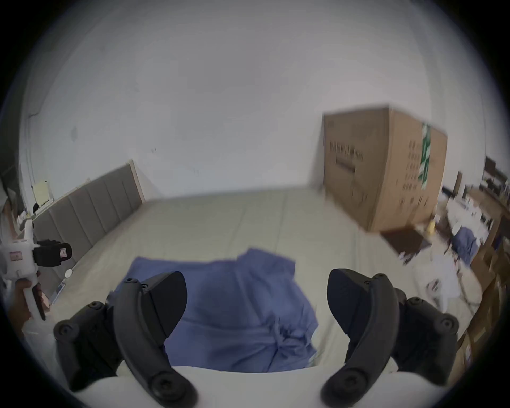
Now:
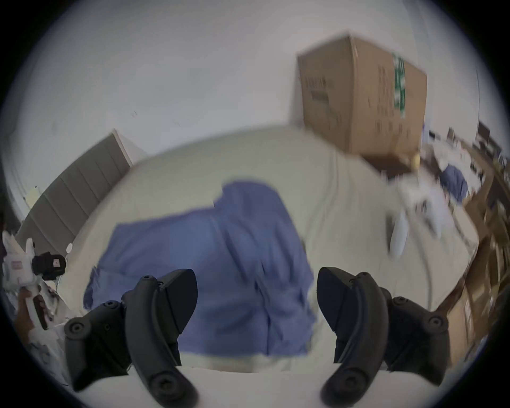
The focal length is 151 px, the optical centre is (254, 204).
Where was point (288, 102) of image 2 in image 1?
[309, 164]
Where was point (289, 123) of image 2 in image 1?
[309, 186]
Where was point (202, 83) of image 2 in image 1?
[226, 134]
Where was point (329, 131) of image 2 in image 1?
[351, 203]
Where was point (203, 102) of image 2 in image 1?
[226, 155]
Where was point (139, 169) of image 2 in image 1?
[152, 208]
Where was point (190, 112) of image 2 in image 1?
[211, 162]
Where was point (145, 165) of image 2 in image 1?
[158, 207]
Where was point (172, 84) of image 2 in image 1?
[196, 128]
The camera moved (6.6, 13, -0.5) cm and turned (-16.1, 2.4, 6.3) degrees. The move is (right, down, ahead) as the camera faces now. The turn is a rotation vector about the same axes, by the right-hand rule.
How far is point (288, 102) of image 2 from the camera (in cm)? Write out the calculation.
Same point in image 1: (309, 164)
Lens distortion: too large to triangulate
Depth ≈ 89.4 cm
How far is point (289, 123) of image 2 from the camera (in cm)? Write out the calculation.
Same point in image 1: (309, 186)
Lens distortion: too large to triangulate
Depth ≈ 97.5 cm
